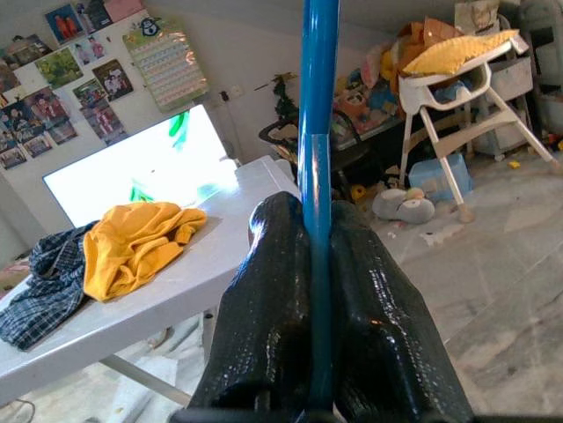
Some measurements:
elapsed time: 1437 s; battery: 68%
Estimate depth: point (491,379). [m] Format: JSON Answer: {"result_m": 0.973}
Estimate how far from the lens the white folding table near (177,281) is. [m] Format: JSON Answer: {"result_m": 0.514}
how far apart the white folding table near (177,281) and point (491,379)
[m] Format: JSON Answer: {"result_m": 0.936}
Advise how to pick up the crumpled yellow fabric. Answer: Pinch a raised fold and lift gently.
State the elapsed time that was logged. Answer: 1437 s
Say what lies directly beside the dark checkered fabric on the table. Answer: A crumpled yellow cloth
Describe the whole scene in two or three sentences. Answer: A cluttered room with a marble-look floor is seen at a tilt, with a black gripper and a blue pole in the foreground. A white table on the left holds crumpled fabric and a bright screen, below a wall covered in photos. A white high chair stands on the right near piles of toys and household items.
